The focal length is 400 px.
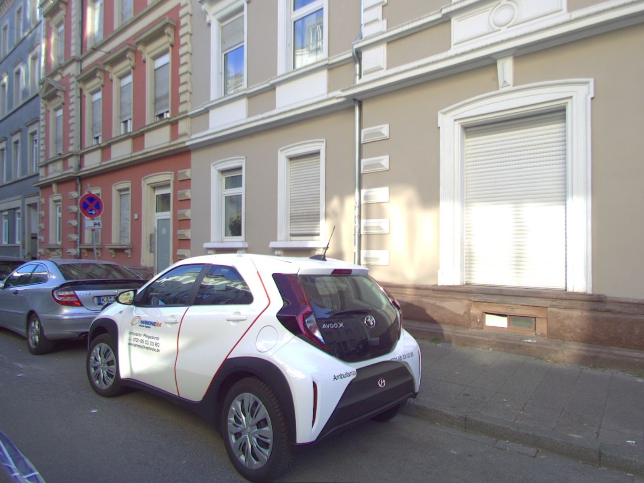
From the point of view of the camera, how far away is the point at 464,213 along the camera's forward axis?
6239 mm

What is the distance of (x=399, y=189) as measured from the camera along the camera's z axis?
6.76 metres

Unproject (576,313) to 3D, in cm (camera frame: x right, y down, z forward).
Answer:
(319, 88, 508)

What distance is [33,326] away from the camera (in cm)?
582

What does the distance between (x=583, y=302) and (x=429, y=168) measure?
2783 millimetres

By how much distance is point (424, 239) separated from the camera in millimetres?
6462

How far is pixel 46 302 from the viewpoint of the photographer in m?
5.71

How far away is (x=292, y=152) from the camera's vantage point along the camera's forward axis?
8.57 meters

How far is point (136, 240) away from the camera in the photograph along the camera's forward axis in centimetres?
1262

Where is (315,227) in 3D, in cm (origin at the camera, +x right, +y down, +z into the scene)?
(-13, -29, 838)

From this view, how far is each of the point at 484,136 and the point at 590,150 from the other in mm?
1487

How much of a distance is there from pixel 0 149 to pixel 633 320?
28.5 m

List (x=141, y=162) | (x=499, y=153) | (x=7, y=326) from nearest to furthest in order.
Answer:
(x=499, y=153)
(x=7, y=326)
(x=141, y=162)

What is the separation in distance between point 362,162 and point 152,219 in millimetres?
7934

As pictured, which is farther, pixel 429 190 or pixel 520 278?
pixel 429 190

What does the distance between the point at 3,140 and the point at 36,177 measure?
5.68 m

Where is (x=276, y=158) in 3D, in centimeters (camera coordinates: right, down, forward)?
(-101, -177, 884)

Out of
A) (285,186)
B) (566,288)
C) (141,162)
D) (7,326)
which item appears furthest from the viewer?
(141,162)

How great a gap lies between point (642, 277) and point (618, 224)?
65cm

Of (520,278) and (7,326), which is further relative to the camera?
(7,326)

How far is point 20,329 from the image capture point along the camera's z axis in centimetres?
626

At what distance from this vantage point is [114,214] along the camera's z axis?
44.8ft

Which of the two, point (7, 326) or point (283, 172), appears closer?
point (7, 326)
